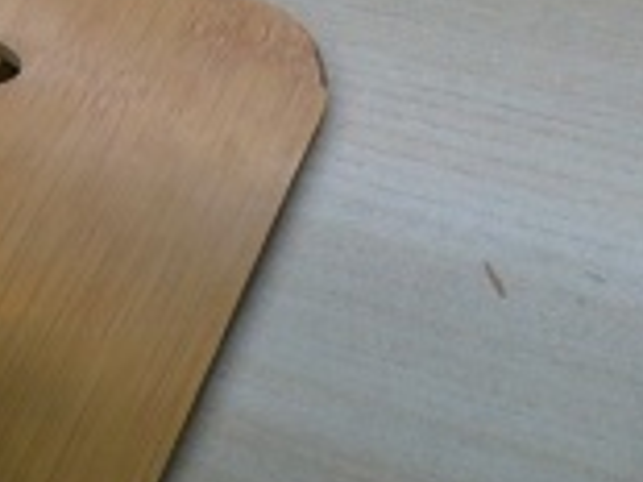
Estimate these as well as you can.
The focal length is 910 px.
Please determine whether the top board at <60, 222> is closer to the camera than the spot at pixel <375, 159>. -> yep
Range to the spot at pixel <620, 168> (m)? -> 0.118 m
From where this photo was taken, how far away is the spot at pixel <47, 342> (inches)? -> 3.6 in
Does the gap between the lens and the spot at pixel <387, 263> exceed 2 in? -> yep
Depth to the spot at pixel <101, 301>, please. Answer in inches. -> 3.7 in
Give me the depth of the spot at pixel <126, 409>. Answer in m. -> 0.099 m
